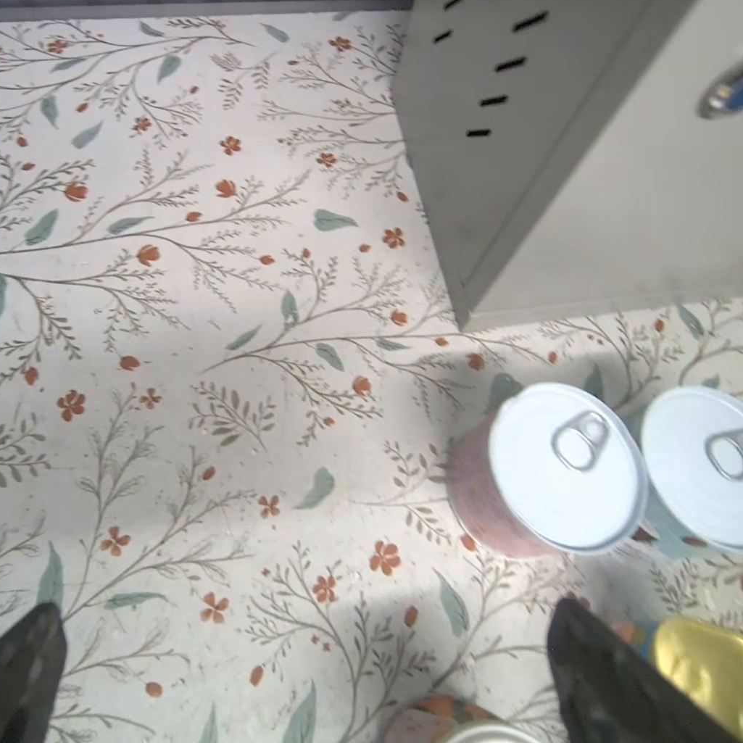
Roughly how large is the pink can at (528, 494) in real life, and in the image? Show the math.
Actual span ≈ 9.2 cm
Edges: (470, 534), (626, 429)
Span in the image = sqrt((626 - 470)^2 + (534 - 429)^2) = 188 px
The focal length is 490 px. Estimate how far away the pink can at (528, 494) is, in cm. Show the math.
Depth = focal length * actual span / span in the image = 490 * 9.2 / 188 = 24.0 cm
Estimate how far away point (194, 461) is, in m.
0.280
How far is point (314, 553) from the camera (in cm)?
26.4
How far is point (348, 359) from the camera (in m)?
0.310
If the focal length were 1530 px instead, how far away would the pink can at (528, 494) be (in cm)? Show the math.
Depth = focal length * actual span / span in the image = 1530 * 9.2 / 188 = 74.9 cm
